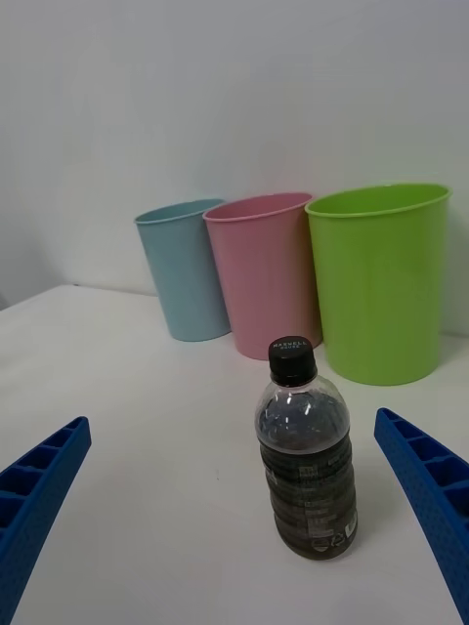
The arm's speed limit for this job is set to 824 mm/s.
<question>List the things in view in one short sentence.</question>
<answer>A plastic bottle with a black cap, three colored bins, a white table and two blue gripper fingers are in view.</answer>
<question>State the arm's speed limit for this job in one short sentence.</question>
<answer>The arm's speed limit is 824 mm/s.</answer>
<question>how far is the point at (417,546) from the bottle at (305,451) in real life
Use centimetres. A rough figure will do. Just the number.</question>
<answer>14</answer>
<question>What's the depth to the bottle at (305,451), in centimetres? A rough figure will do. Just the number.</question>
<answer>26</answer>
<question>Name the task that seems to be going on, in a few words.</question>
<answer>Picking up the bottle.</answer>
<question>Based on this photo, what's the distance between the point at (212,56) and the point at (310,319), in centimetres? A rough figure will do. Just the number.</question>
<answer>44</answer>
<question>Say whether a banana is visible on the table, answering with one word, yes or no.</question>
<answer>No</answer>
